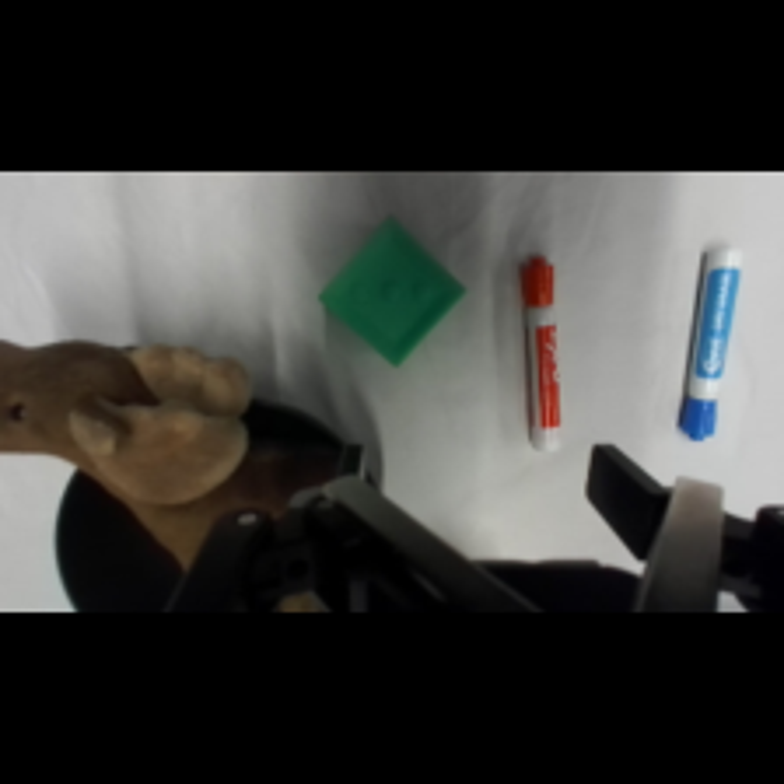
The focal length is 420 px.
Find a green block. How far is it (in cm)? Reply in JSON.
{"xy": [393, 292], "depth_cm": 21.8}
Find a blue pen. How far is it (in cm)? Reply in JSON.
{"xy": [722, 267], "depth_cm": 27.6}
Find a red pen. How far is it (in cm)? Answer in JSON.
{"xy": [537, 278], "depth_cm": 26.5}
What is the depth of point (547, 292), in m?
0.266
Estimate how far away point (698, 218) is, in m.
0.276
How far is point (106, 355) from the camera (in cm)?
18.4
